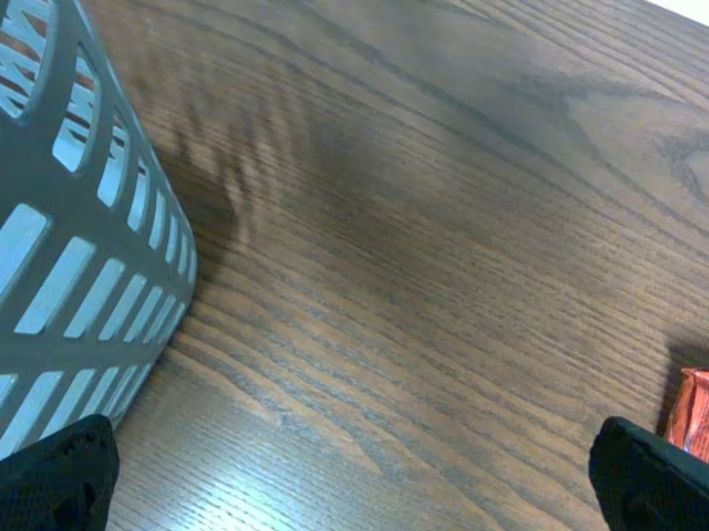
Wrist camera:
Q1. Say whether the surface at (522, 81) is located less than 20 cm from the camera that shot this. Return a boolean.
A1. False

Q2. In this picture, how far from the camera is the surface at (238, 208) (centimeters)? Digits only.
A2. 29.6

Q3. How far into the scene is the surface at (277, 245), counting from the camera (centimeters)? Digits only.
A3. 29.2

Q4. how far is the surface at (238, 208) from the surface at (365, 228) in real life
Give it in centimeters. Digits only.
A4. 7.6

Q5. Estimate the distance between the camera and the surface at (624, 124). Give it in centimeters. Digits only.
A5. 31.8

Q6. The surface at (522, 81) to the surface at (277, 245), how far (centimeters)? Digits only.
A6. 19.0

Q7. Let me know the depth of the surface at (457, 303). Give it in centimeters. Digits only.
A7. 28.8

